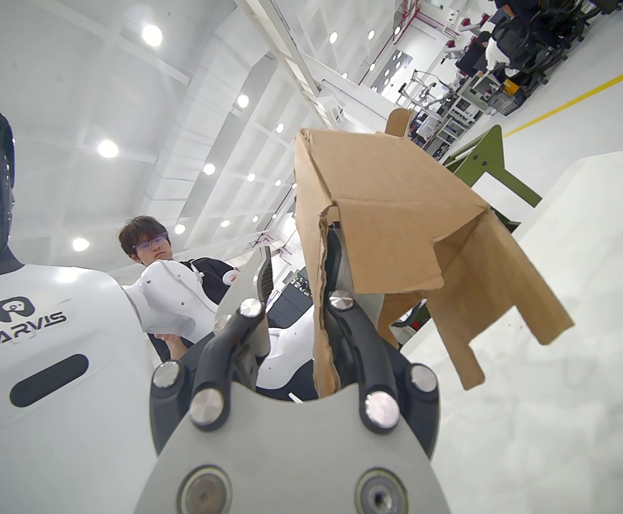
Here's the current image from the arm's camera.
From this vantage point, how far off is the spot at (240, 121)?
3.67 m.
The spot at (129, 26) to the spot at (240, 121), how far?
1.83 m.
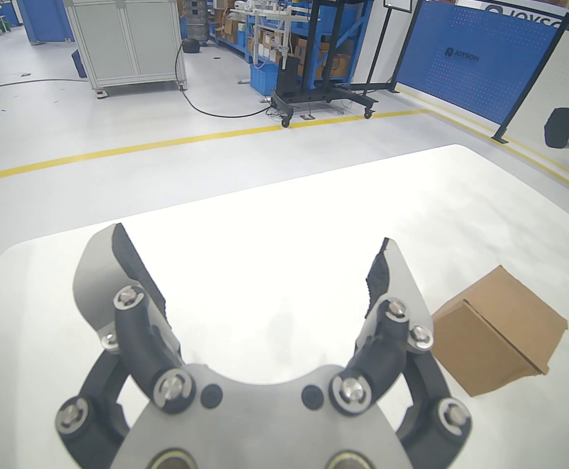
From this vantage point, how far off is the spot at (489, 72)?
2.33 m.
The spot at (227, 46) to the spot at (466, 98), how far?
4.30 m.
